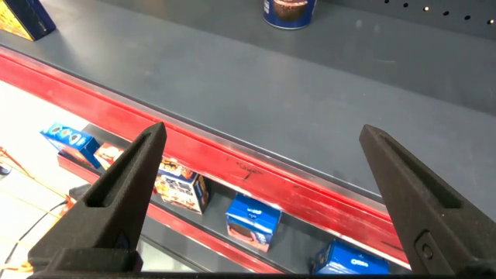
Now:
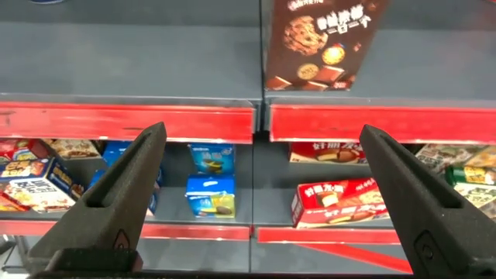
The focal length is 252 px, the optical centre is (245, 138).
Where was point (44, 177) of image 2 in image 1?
[191, 184]
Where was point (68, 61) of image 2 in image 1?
[308, 113]
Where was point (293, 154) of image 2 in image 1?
hidden
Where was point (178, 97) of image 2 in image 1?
hidden
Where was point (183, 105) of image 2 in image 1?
hidden
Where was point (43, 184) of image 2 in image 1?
[185, 187]
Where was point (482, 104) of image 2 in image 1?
out of view
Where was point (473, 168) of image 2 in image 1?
out of view
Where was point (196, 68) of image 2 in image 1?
[458, 169]
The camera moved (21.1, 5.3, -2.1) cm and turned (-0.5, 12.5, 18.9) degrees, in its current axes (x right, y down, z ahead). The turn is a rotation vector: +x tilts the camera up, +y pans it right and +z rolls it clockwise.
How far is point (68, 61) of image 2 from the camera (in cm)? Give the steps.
In image 1: (308, 113)
Lens distortion: small
Without the rotation = (308, 113) rotated by (0.5, -12.5, -18.9) degrees = (241, 102)
Disparity in x = 241 - 68 = 173 px
Pixels from centre = 241 - 245 = -4 px
Depth = (focal length × move right - pixels from centre × move ahead) / disparity = (252 × 21.1 - (-4) × (-2.1)) / 173 = (5317.2 - 8.4) / 173 = 5308.8 / 173 = 30.7 cm
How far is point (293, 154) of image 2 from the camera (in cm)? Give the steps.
In image 1: hidden, so can't triangulate
Depth by eye ≈ 63.8 cm
